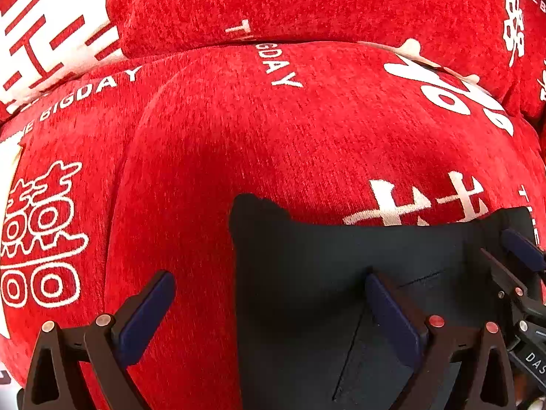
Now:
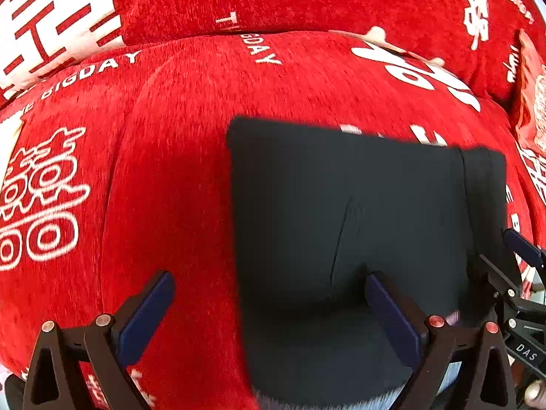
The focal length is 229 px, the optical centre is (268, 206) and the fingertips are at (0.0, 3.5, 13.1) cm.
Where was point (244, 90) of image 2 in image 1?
[256, 127]
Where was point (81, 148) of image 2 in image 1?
[77, 187]
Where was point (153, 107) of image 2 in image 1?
[152, 141]
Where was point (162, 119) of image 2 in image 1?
[160, 161]
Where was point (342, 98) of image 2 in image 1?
[374, 138]
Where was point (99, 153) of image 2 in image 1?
[97, 195]
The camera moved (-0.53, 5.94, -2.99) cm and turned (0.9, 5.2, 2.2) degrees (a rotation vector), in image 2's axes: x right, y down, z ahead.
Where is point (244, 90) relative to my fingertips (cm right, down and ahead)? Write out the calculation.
In image 1: (256, 127)
Lens distortion: too large to triangulate
Depth by eye ≈ 23.0 cm
Right of the camera ≈ -2.7 cm
Down from the camera ≈ -12.7 cm
Offset = (right, down, depth) - fingertips = (-2.7, -12.7, 23.0) - (0.0, 3.5, 13.1) = (-2.7, -16.2, 9.9) cm
Between the fingers? no
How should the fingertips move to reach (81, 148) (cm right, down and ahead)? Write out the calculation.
In image 1: (77, 187)
Lens distortion: too large to triangulate
Depth by eye ≈ 19.8 cm
Right of the camera ≈ -22.4 cm
Down from the camera ≈ -6.9 cm
Offset = (right, down, depth) - fingertips = (-22.4, -6.9, 19.8) - (0.0, 3.5, 13.1) = (-22.4, -10.4, 6.7) cm
Between the fingers? no
